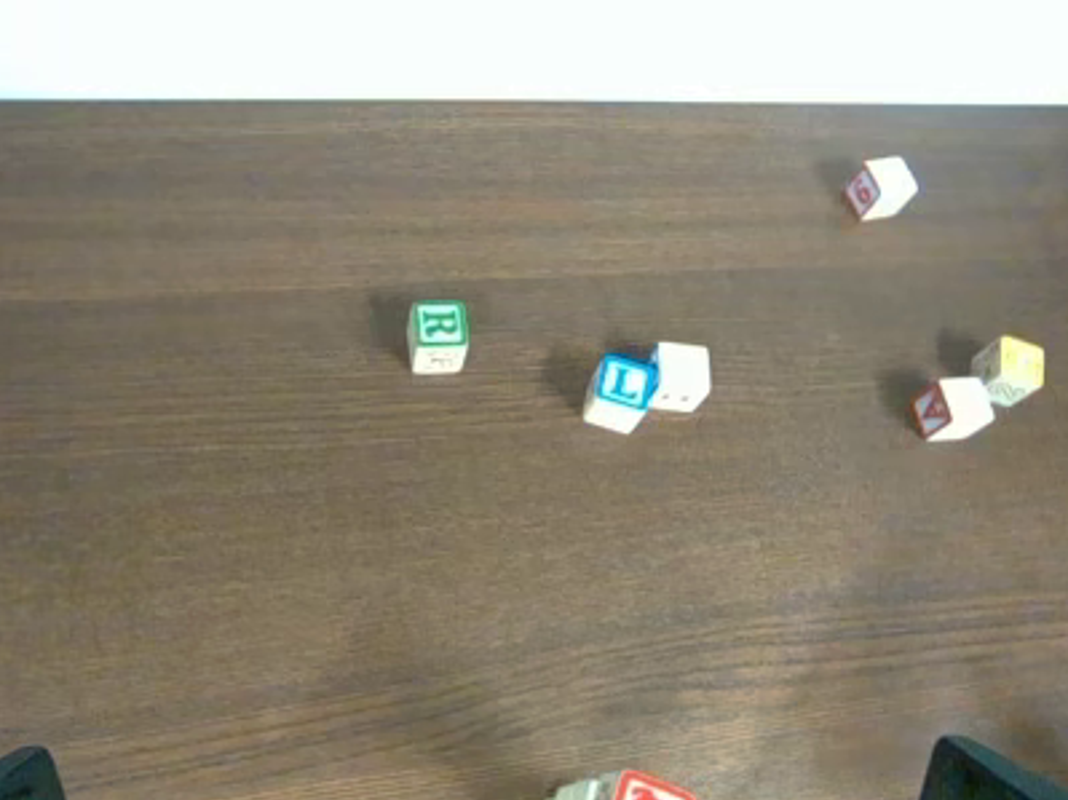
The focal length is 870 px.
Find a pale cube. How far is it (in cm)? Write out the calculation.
Pixel: (678, 359)
Opposite edges: (681, 343), (681, 410)
Size in the image = 410 - 343 = 67 px
Real size ≈ 3.9 cm
Distance = focal length * real size / size in the image = 870 * 3.9 / 67 = 50.6 cm
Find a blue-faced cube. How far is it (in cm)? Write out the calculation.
Pixel: (625, 378)
Opposite edges: (608, 429), (631, 360)
Size in the image = sqrt((631 - 608)^2 + (429 - 360)^2) = 73 px
Real size ≈ 4.2 cm
Distance = focal length * real size / size in the image = 870 * 4.2 / 73 = 50.1 cm
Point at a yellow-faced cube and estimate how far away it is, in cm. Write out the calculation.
Pixel: (1013, 359)
Opposite edges: (985, 386), (1040, 348)
Size in the image = sqrt((1040 - 985)^2 + (386 - 348)^2) = 67 px
Real size ≈ 4.4 cm
Distance = focal length * real size / size in the image = 870 * 4.4 / 67 = 57.1 cm
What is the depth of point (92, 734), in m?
0.41
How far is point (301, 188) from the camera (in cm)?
54.7
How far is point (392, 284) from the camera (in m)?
0.53
